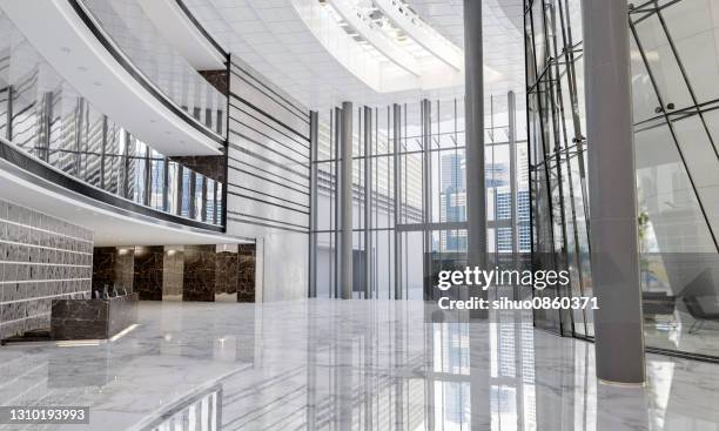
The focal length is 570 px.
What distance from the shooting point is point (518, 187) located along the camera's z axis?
26.7 metres

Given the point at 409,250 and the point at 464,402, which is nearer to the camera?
the point at 464,402

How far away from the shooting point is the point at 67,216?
48.2 ft

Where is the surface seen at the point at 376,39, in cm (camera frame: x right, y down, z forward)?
(78, -811, 2605)

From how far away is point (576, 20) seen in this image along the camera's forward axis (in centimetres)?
1211

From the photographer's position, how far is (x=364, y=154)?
30.0 meters

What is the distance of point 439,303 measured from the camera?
58.6ft

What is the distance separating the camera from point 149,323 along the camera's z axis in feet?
49.3

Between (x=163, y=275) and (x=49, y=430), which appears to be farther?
(x=163, y=275)

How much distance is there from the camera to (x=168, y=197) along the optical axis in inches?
725

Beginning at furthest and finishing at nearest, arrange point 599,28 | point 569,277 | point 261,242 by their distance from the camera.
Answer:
point 261,242
point 569,277
point 599,28

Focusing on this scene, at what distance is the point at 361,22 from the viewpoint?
25.0 metres

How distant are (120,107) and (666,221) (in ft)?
51.7

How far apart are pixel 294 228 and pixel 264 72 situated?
26.0 feet

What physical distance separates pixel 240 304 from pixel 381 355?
15.4 metres

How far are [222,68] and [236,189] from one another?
530cm

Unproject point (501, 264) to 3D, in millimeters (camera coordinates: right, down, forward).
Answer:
(4617, 1609, 18453)

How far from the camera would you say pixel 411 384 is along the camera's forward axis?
7156 millimetres

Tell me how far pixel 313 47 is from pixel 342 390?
63.5 ft

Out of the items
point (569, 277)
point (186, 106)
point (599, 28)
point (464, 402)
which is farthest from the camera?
point (186, 106)

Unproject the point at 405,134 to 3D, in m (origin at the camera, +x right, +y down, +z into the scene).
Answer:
(2.44, -4.27, 29.80)

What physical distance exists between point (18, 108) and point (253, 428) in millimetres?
8022

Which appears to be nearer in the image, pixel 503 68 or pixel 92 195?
pixel 92 195
